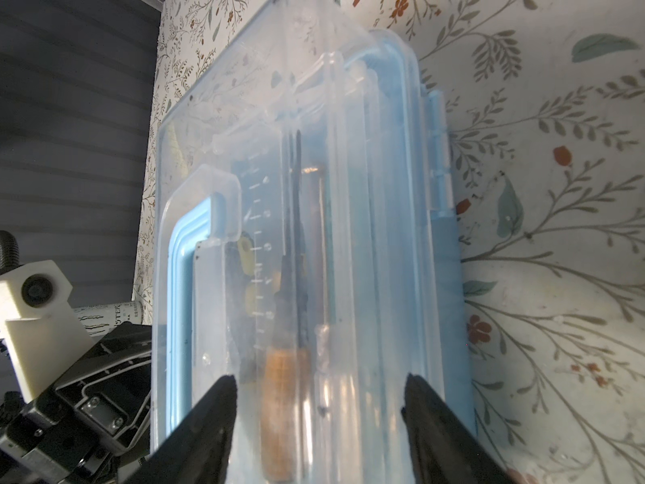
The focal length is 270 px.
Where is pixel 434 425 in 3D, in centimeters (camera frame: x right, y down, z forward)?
(2.9, 4.5, 7.2)

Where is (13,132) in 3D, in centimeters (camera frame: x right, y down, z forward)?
(-56.5, -18.8, 48.8)

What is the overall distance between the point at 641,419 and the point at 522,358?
0.139 ft

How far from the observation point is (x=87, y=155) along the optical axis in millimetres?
570

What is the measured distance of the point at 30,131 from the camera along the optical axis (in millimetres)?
504

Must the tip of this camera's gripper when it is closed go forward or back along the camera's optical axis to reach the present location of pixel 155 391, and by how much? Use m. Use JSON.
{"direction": "forward", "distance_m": 0.056}

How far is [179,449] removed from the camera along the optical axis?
64 millimetres

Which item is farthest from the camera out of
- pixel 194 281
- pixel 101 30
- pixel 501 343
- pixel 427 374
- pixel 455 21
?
pixel 101 30

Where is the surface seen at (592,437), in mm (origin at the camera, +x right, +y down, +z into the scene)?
(124, 84, 127)

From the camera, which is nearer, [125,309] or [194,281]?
[194,281]

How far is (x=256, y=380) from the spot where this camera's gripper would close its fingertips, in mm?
24

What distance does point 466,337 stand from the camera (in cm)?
16.0

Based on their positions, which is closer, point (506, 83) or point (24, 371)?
point (506, 83)

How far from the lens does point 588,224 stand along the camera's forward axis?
12.8cm

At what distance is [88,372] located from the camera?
0.603 ft

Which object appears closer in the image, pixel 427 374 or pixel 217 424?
pixel 217 424

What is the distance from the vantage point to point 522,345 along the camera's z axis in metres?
0.144

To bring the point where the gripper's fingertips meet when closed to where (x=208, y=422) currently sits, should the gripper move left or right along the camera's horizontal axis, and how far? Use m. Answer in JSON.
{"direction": "left", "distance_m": 0.029}

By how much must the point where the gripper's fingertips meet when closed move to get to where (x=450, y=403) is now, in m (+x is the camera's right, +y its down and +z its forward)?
(0.068, 0.031, 0.048)

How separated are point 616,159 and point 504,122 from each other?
0.168 feet

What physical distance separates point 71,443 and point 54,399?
0.098 ft

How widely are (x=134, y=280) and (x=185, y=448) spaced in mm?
707

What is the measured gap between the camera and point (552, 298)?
0.447 ft

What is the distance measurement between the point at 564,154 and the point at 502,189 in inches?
1.17

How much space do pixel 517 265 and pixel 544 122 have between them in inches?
2.82

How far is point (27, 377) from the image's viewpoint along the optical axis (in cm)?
17.9

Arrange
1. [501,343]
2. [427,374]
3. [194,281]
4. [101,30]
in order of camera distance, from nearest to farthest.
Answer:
[427,374] → [194,281] → [501,343] → [101,30]
